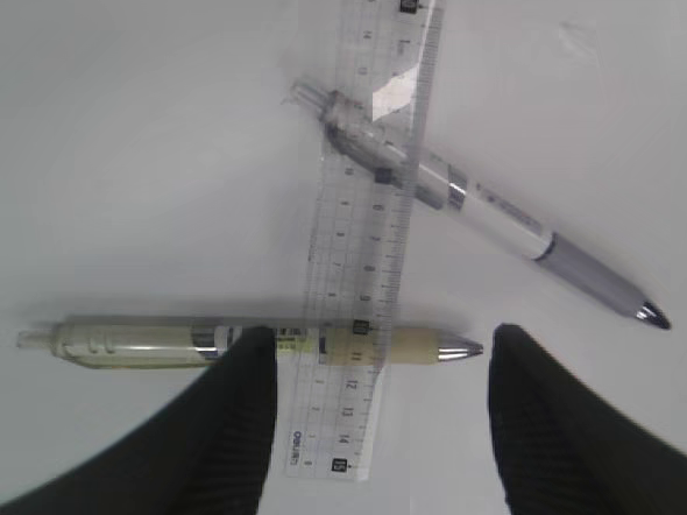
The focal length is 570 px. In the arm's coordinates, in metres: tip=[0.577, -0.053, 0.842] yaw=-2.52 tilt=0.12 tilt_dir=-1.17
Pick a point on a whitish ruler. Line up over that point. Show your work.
Whitish ruler: at (367, 237)
Where the gripper would land: (376, 265)
Offset right in the image ≈ -0.003 m
Offset up in the image ≈ 0.010 m
Image right, in the arm's axes = (cos(yaw), sin(yaw)) = (cos(-2.52), sin(-2.52)) = (-0.813, -0.582)
Image up, in the arm's axes = (-sin(yaw), cos(yaw)) = (0.582, -0.813)
Move = offset right · image right + offset up · image up = -0.003 · (-0.813, -0.582) + 0.010 · (0.582, -0.813) = (0.008, -0.006) m
Goal = tip + move = (0.577, -0.053) + (0.008, -0.006) = (0.585, -0.059) m
Distance to move = √(0.008² + (-0.006)²) = 0.010 m
Lined up to begin with (within 0.02 m)? 0.010 < 0.02, so yes
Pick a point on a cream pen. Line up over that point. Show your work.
Cream pen: at (141, 338)
Where the gripper would land: (376, 265)
Offset right in the image ≈ -0.074 m
Offset up in the image ≈ -0.022 m
Image right, in the arm's axes = (cos(yaw), sin(yaw)) = (cos(-2.52), sin(-2.52)) = (-0.813, -0.582)
Image up, in the arm's axes = (-sin(yaw), cos(yaw)) = (0.582, -0.813)
Move = offset right · image right + offset up · image up = -0.074 · (-0.813, -0.582) + (-0.022) · (0.582, -0.813) = (0.047, 0.061) m
Goal = tip + move = (0.577, -0.053) + (0.047, 0.061) = (0.624, 0.008) m
Distance to move = √(0.047² + 0.061²) = 0.077 m
Lined up to begin with (within 0.02 m)? 0.077 ≥ 0.02, so no
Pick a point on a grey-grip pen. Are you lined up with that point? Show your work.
Grey-grip pen: at (501, 218)
Where the gripper would land: (376, 265)
Offset right in the image ≈ 0.039 m
Offset up in the image ≈ 0.016 m
Image right, in the arm's axes = (cos(yaw), sin(yaw)) = (cos(-2.52), sin(-2.52)) = (-0.813, -0.582)
Image up, in the arm's axes = (-sin(yaw), cos(yaw)) = (0.582, -0.813)
Move = offset right · image right + offset up · image up = 0.039 · (-0.813, -0.582) + 0.016 · (0.582, -0.813) = (-0.022, -0.036) m
Goal = tip + move = (0.577, -0.053) + (-0.022, -0.036) = (0.555, -0.089) m
Distance to move = √((-0.022)² + (-0.036)²) = 0.042 m
Lined up (within 0.02 m)? 0.042 ≥ 0.02, so no
